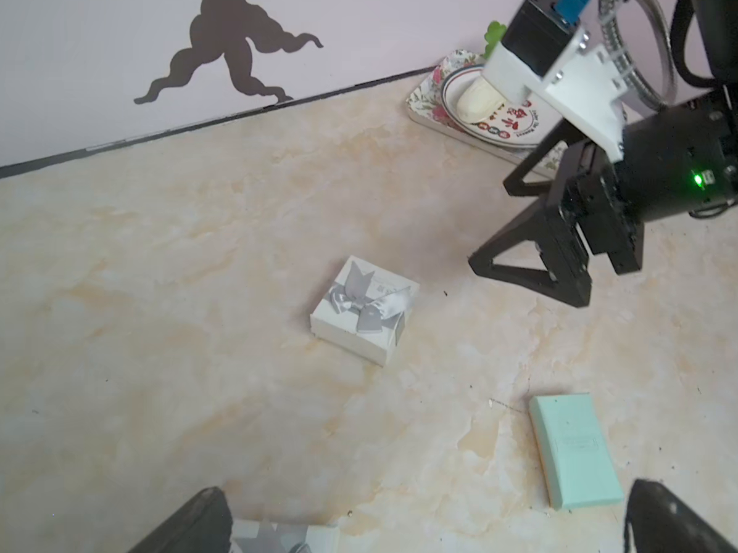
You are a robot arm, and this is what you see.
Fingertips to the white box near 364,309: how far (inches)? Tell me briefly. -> Around 11.2 in, I'd say.
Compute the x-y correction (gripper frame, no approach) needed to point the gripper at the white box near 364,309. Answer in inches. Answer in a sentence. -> You'd move 2.1 in left and 4.1 in down.
